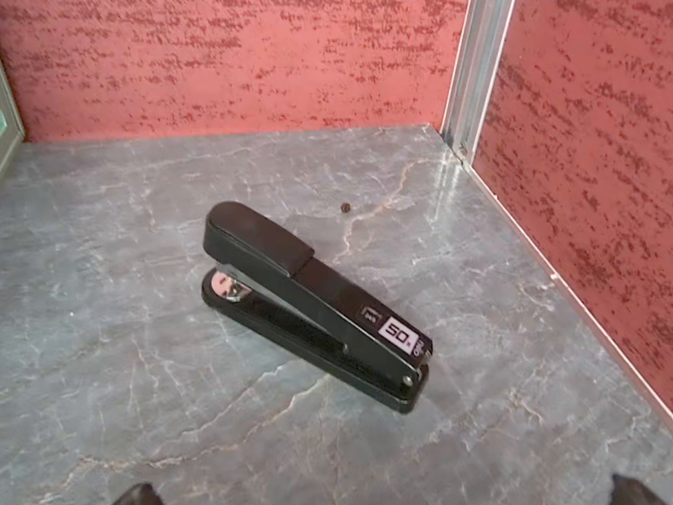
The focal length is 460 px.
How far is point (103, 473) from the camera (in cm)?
21.6
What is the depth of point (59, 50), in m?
0.395
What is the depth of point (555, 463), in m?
0.248
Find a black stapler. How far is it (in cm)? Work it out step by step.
Position in the image: (315, 305)
Opposite edges: (203, 242), (428, 374)
Span in pixels = sqrt((428 - 203)**2 + (374 - 242)**2) = 261 px
True span ~ 14.6 cm
Depth = focal length * true span / span in pixels = 460 * 14.6 / 261 = 25.7 cm
